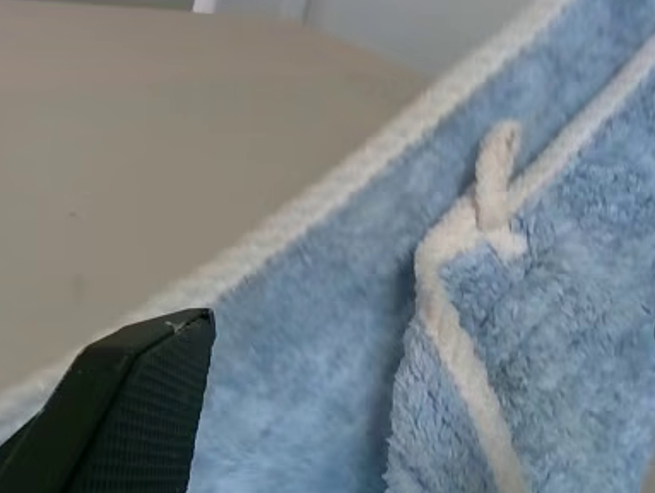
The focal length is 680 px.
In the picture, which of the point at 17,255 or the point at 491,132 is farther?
the point at 17,255

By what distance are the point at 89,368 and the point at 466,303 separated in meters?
0.077

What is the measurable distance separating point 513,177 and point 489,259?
2.0 cm

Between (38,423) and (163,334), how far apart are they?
22 millimetres

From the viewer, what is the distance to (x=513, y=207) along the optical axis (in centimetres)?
13.7

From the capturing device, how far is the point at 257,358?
0.133 metres

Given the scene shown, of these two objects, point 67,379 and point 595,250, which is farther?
point 595,250

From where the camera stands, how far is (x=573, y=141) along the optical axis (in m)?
0.145

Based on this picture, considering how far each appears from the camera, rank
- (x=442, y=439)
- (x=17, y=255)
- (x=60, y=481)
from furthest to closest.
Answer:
(x=17, y=255) → (x=442, y=439) → (x=60, y=481)

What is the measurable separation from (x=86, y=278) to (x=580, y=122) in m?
0.189

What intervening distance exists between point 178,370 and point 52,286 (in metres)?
0.177

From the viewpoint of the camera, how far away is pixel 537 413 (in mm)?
136

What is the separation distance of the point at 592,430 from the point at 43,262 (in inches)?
8.18

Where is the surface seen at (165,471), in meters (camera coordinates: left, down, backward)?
(0.020, 0.028, -0.085)

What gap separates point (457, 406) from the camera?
12.0 centimetres

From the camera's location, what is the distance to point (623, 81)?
150 mm

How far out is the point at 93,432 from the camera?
2.64 inches

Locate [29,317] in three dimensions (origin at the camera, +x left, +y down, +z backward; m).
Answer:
(0.101, 0.024, -0.233)

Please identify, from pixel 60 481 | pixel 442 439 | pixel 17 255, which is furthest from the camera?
pixel 17 255

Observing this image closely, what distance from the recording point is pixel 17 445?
0.219 feet

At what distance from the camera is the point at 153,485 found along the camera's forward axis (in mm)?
80

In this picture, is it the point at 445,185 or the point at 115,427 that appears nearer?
the point at 115,427

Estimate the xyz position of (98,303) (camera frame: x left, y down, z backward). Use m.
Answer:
(0.082, 0.021, -0.247)
